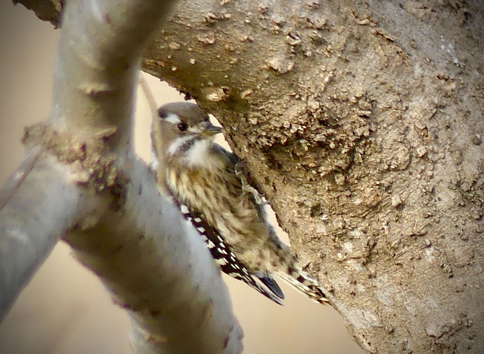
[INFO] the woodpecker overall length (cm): 12.8
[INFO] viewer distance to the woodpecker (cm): 44.1
